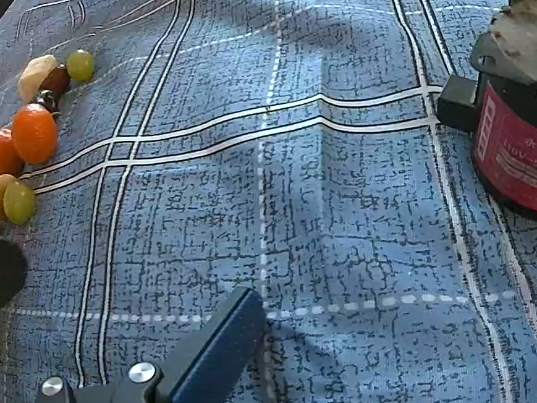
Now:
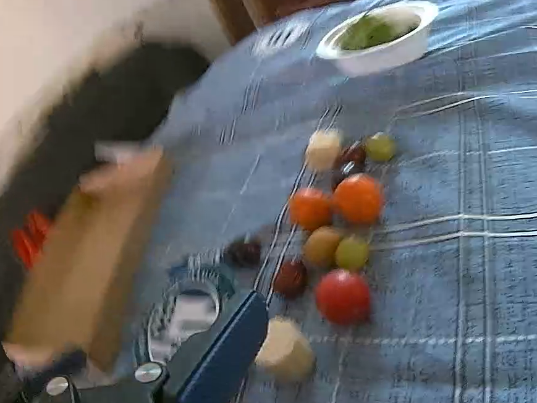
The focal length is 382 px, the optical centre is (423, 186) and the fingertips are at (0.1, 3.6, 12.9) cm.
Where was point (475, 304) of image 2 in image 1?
[99, 264]
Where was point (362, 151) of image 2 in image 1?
[64, 72]
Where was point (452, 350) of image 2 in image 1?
[75, 329]
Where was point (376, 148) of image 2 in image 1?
[75, 66]
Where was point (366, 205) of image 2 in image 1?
[32, 137]
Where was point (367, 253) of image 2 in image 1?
[33, 199]
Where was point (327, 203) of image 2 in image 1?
[7, 140]
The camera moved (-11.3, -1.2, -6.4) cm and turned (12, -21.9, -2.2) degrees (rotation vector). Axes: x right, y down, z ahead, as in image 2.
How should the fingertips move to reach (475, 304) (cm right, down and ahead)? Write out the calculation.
In image 1: (99, 264)
Lens distortion: too large to triangulate
Depth ≈ 20.7 cm
Right of the camera ≈ 2.9 cm
Down from the camera ≈ 6.7 cm
Offset = (right, down, depth) - fingertips = (2.9, 6.7, 20.7) - (0.1, 3.6, 12.9) = (2.8, 3.1, 7.8) cm
If I closed now, would that point be between the fingertips? no
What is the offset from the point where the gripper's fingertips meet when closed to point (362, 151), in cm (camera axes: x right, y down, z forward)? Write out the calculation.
In image 1: (64, 72)
Lens distortion: too large to triangulate
Depth ≈ 32.3 cm
Right of the camera = (x - centre x) × depth / focal length = (362 - 423) × 32.3 / 382 = -5.2 cm
Down from the camera = (y - centre y) × depth / focal length = (151 - 186) × 32.3 / 382 = -3.0 cm
Offset = (right, down, depth) - fingertips = (-5.2, -3.0, 32.3) - (0.1, 3.6, 12.9) = (-5.3, -6.6, 19.4) cm
If I closed now, would that point be between the fingertips? no
